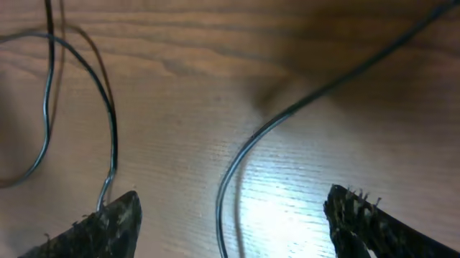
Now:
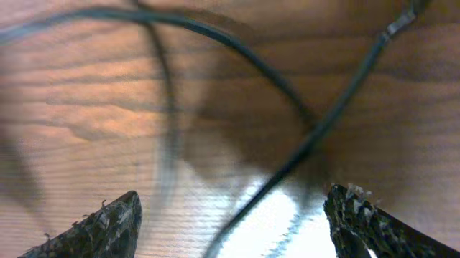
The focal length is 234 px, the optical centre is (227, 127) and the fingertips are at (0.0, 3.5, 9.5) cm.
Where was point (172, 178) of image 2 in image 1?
[246, 113]
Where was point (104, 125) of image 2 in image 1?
[195, 64]
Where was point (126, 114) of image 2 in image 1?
[217, 57]
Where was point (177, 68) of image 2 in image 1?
[268, 26]
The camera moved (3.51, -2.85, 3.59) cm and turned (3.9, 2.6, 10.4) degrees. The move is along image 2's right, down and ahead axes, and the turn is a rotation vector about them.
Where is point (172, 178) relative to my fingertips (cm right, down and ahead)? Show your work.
Match in image 1: (246, 113)
Lens distortion: small
Corrected for the turn = (246, 113) rotated by (-3.9, -2.6, -10.4) degrees = (234, 127)
Shift in x = 234 - 172 = 62 px
Pixels from centre = 234 - 227 = 7 px
Depth = (focal length × move right - pixels from centre × move ahead) / shift = (234 × 3.51 - 7 × 3.59) / 62 = (821.34 - 25.13) / 62 = 796.21 / 62 = 12.8 cm
Right of the camera = (x - centre x) × depth / focal length = (172 - 227) × 12.8 / 234 = -3.0 cm
Down from the camera = (y - centre y) × depth / focal length = (178 - 127) × 12.8 / 234 = 2.8 cm
From the fingertips = (right, down, depth) - fingertips = (-3.0, 2.8, 12.8) - (0.0, 3.5, 9.5) = (-3.0, -0.7, 3.3) cm
Between the fingers? no
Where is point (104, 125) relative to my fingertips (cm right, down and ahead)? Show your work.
Match in image 1: (195, 64)
Lens distortion: small
Corrected for the turn = (195, 64) rotated by (-3.9, -2.6, -10.4) degrees = (175, 88)
Shift in x = 175 - 104 = 71 px
Pixels from centre = 175 - 227 = -52 px
Depth = (focal length × move right - pixels from centre × move ahead) / shift = (234 × 3.51 - (-52) × 3.59) / 71 = (821.34 - (-186.68)) / 71 = 1008.02 / 71 = 14.2 cm
Right of the camera = (x - centre x) × depth / focal length = (104 - 227) × 14.2 / 234 = -7.5 cm
Down from the camera = (y - centre y) × depth / focal length = (125 - 127) × 14.2 / 234 = -0.1 cm
From the fingertips = (right, down, depth) - fingertips = (-7.5, -0.1, 14.2) - (0.0, 3.5, 9.5) = (-7.5, -3.6, 4.7) cm
Between the fingers? no
